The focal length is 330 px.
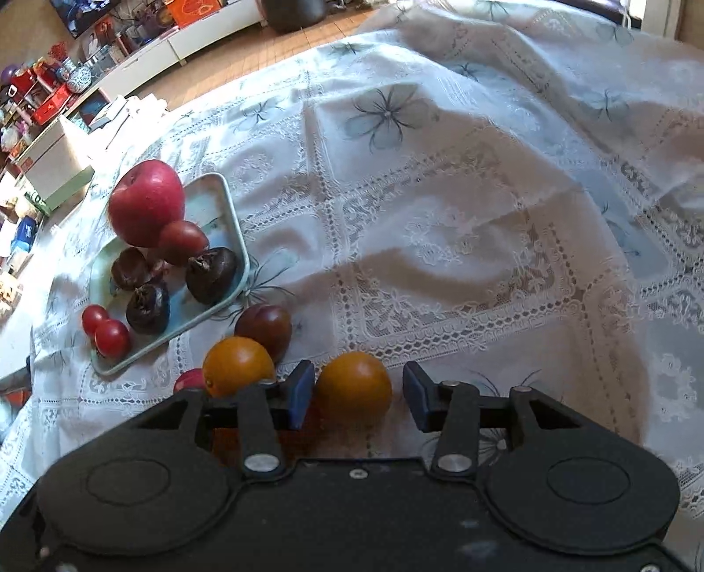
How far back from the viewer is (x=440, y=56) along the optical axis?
0.351m

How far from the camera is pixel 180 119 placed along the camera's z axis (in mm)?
405

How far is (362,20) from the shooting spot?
56.06 inches

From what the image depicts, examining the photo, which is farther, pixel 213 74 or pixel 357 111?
pixel 213 74

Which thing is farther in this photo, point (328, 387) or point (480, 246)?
point (480, 246)

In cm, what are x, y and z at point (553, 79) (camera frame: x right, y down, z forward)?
(20.5, -22.2, 25.0)

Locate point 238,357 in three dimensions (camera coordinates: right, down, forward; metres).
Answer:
(-0.058, 0.032, 0.145)

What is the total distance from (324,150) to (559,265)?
0.635 ft

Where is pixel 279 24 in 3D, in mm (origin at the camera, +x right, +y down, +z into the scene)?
(-503, -1643, 1497)

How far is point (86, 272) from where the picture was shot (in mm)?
281

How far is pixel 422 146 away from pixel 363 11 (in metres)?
2.101

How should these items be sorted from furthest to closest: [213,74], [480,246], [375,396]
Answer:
[213,74], [480,246], [375,396]

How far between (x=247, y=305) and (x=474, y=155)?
0.594 ft

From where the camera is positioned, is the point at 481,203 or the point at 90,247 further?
the point at 90,247

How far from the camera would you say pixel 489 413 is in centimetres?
8.4

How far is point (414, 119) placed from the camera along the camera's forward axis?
0.226 meters

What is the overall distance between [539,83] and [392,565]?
40.0 centimetres

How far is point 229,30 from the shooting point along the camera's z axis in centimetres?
171.6

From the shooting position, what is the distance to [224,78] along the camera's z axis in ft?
4.639

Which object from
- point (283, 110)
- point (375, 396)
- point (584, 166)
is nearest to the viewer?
point (375, 396)

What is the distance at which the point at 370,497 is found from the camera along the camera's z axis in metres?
0.048

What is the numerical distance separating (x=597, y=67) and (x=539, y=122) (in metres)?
0.144

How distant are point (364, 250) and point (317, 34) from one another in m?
1.891
